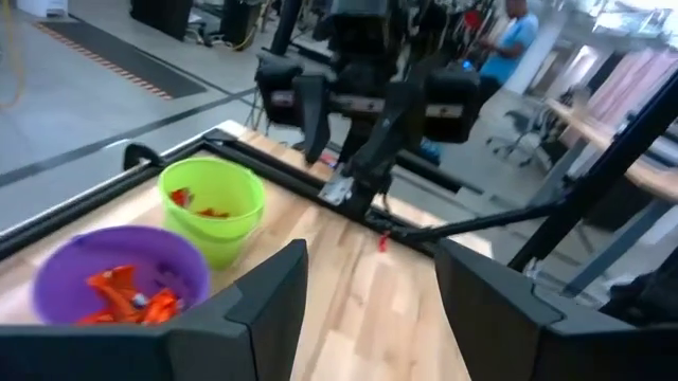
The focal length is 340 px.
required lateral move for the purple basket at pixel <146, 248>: left
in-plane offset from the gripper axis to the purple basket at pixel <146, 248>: left: 241 millimeters and down: 142 millimeters
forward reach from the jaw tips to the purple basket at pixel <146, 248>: 257 millimeters
